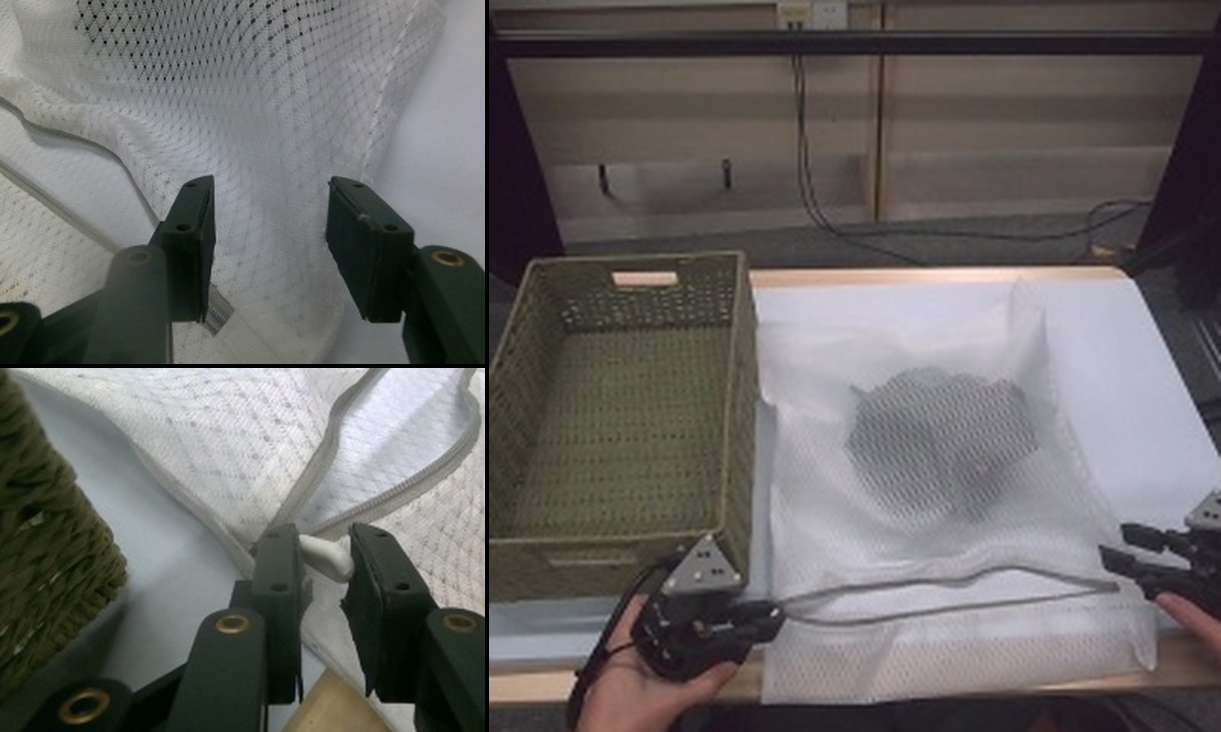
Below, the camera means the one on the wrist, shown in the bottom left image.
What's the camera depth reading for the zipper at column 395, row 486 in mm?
about 142 mm
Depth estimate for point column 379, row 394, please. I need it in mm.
about 169 mm
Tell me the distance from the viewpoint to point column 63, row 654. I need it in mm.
about 116 mm
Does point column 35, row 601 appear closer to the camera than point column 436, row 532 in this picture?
yes
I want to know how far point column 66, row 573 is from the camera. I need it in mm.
about 92 mm
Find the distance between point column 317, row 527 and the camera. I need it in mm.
about 124 mm
